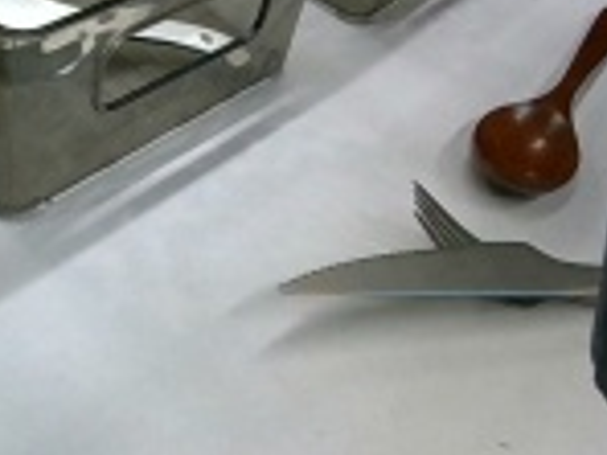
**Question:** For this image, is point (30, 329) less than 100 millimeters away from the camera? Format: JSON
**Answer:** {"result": false}

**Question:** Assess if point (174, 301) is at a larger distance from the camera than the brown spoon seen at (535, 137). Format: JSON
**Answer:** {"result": false}

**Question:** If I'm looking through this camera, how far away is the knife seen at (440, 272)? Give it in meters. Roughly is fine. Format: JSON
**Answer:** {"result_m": 0.30}

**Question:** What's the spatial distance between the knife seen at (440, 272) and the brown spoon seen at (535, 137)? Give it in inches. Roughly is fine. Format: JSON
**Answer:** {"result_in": 4}

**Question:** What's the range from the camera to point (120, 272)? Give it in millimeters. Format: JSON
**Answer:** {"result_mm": 283}

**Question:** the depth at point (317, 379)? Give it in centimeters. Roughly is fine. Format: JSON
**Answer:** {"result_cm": 28}

